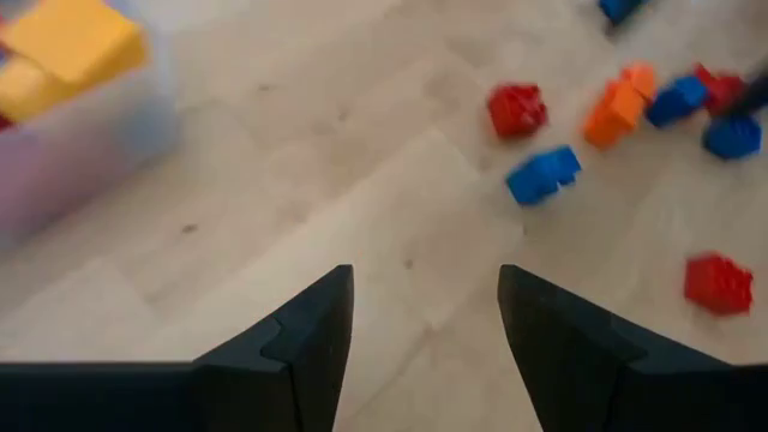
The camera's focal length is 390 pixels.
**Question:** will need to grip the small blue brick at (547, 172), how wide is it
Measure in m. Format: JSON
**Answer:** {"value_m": 0.025}

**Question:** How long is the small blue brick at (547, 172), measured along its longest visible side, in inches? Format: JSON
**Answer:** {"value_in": 1.7}

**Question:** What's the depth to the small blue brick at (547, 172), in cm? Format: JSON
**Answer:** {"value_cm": 23.3}

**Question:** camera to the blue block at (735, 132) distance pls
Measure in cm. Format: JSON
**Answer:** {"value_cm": 31.4}

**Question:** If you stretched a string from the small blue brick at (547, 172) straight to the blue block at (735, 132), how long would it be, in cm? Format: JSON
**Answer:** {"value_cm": 20.9}

